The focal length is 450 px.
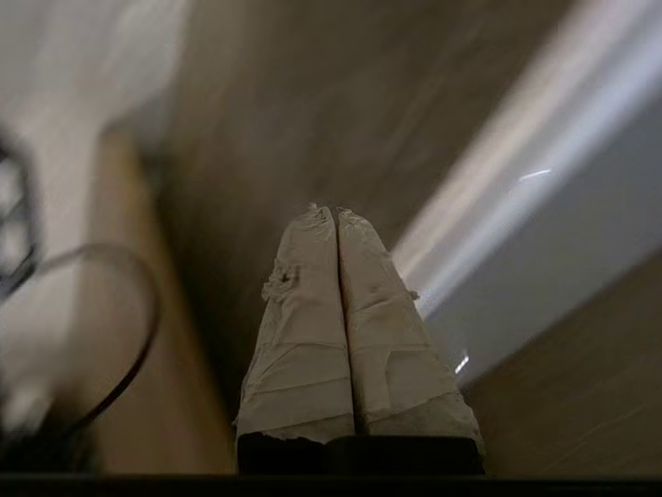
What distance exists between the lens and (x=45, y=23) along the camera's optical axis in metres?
0.643

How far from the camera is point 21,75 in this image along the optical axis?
2.209ft

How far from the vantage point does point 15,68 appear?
2.173 ft

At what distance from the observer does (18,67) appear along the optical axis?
0.665 meters

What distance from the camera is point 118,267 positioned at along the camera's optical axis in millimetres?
745

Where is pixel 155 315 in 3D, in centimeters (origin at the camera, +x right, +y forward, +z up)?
(-25.6, 62.7, -9.8)

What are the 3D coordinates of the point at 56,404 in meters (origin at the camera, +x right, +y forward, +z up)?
(-0.782, 1.192, -0.443)

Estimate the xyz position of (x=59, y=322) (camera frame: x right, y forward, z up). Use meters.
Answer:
(-0.682, 1.057, -0.186)

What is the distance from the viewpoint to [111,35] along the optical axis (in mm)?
704

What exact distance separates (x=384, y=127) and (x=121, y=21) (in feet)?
1.807

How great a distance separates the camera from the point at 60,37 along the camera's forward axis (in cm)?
66.7

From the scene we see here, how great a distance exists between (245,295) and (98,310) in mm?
409

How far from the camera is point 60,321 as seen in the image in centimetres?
105.6

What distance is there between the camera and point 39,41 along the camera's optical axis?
2.149 ft
